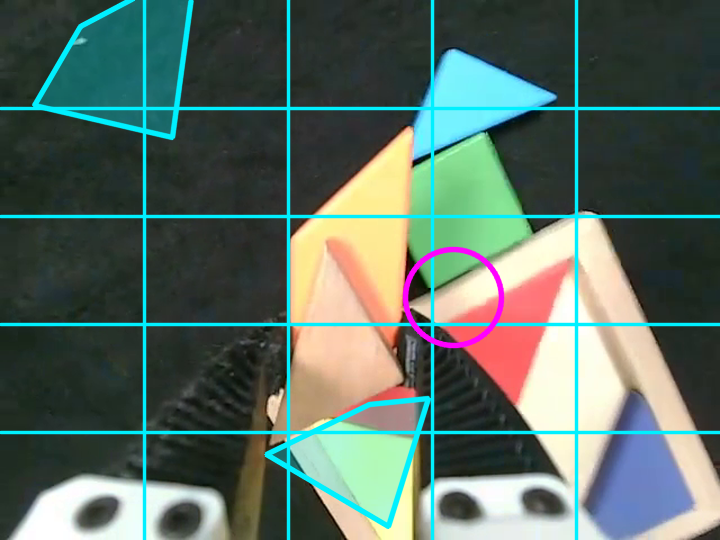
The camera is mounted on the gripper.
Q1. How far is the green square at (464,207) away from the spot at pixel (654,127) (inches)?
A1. 2.7 in

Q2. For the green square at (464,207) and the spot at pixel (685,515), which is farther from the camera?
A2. the spot at pixel (685,515)

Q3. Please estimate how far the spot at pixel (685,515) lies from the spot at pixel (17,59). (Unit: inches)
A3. 10.7 in

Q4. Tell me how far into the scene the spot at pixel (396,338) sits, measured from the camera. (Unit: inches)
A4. 5.0 in

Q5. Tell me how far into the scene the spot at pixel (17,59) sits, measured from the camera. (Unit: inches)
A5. 6.1 in

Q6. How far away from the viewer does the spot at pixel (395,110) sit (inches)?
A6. 6.5 in

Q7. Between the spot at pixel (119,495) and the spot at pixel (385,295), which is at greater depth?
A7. the spot at pixel (385,295)

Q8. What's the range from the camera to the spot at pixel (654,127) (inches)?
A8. 6.5 in

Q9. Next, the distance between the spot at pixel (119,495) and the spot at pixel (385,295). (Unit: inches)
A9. 2.7 in

